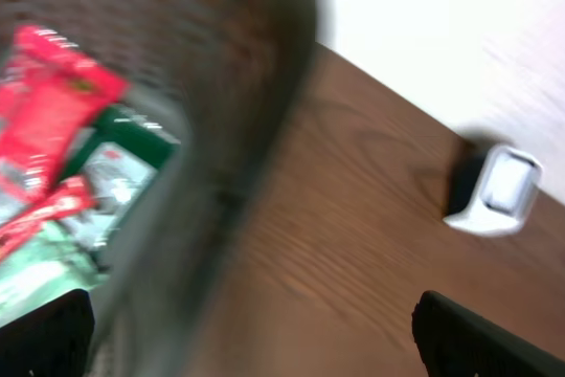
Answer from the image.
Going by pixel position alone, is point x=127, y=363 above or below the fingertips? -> below
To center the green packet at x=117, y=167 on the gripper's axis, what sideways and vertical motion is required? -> 148 mm to the left, 72 mm down
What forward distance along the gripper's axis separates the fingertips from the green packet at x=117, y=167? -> 279 mm
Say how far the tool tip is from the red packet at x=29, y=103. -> 347 mm
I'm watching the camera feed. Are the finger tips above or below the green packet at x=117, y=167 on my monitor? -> below
